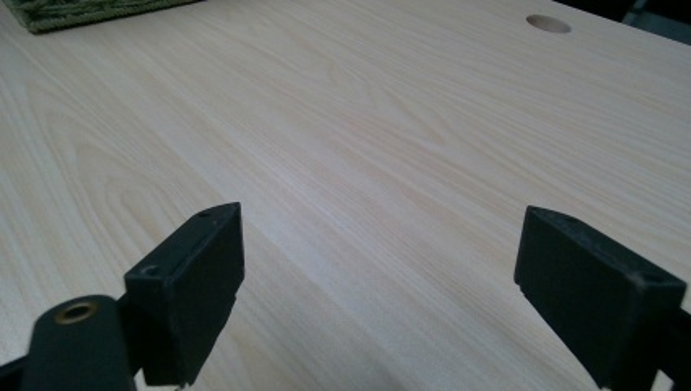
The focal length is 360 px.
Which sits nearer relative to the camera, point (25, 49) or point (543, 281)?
point (543, 281)

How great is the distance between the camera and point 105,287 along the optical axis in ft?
0.497

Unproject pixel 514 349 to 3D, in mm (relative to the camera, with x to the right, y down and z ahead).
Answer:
(71, 65, 148)

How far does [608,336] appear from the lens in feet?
0.222

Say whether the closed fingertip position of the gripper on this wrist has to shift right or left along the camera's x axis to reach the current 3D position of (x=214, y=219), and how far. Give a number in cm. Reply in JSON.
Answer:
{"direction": "left", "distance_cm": 4.0}

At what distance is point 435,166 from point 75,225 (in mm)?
197

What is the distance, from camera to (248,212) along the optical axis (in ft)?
0.606

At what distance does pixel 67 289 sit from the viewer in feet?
0.493

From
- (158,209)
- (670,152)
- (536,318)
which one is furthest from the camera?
(670,152)

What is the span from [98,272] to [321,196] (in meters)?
0.110

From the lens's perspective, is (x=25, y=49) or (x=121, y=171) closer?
(x=121, y=171)

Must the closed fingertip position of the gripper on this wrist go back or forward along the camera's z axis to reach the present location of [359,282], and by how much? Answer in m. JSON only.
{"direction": "forward", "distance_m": 0.051}

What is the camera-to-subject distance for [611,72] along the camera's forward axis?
0.330 m

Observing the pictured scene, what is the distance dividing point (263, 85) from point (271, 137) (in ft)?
0.201

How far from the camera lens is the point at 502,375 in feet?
0.462

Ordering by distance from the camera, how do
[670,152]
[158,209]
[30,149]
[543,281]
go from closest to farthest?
[543,281] → [158,209] → [30,149] → [670,152]

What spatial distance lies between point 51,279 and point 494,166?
0.241 metres

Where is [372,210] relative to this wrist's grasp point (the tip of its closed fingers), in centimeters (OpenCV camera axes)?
(0.6, 0.2, 8.0)

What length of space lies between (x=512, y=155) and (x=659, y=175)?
9.9 cm

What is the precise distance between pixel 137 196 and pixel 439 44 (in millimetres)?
288

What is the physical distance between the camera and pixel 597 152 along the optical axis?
0.246 meters

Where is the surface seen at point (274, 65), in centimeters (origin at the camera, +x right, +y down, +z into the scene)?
(-5.7, -10.4, 28.5)

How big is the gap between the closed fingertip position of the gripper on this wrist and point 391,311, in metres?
0.063

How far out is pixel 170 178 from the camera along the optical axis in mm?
196

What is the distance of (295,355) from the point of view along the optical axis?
14.0cm

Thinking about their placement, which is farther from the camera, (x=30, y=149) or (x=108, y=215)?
(x=30, y=149)

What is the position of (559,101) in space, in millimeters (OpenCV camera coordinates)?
(175, -76, 287)
